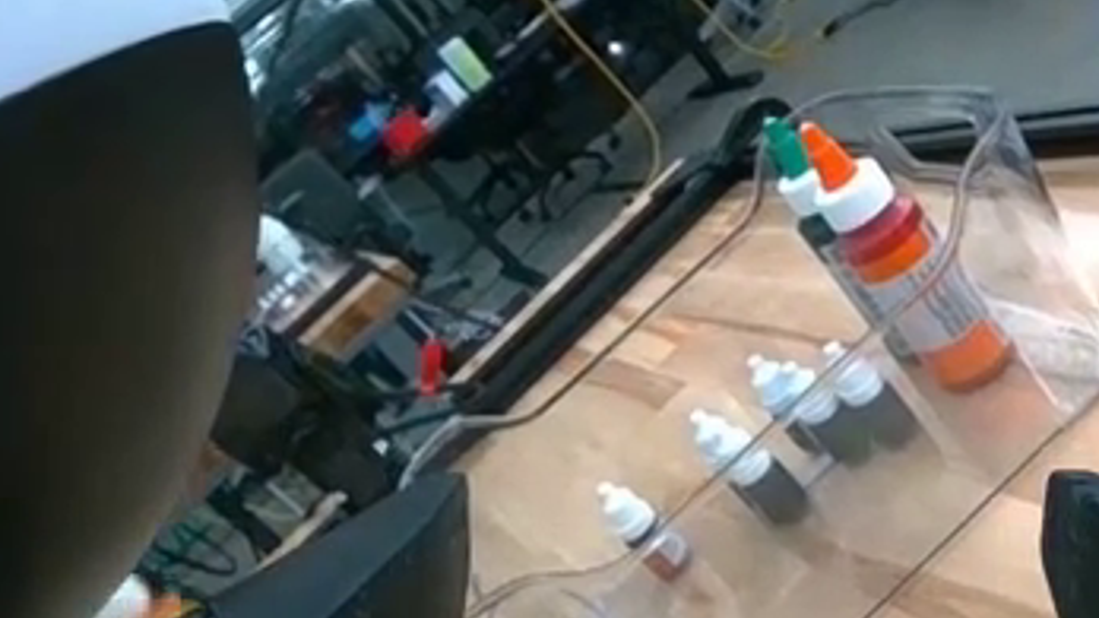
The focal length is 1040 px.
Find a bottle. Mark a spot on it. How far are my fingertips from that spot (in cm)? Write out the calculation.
Where the fingertips would meet: at (784, 528), depth ≈ 10.9 cm
Bottle: at (882, 220), depth ≈ 37.7 cm
Ahead = object depth - fingertip depth = 37.7 - 10.9 = 26.8 cm
Right of the fingertips ≈ 6.1 cm
Down from the fingertips ≈ -6.6 cm
Straight-line distance = sqrt(ahead^2 + right^2 + down^2) = sqrt(26.8^2 + 6.1^2 + (-6.6)^2) = 28.3 cm
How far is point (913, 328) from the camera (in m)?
0.34
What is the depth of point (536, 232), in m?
4.81
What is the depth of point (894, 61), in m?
3.69
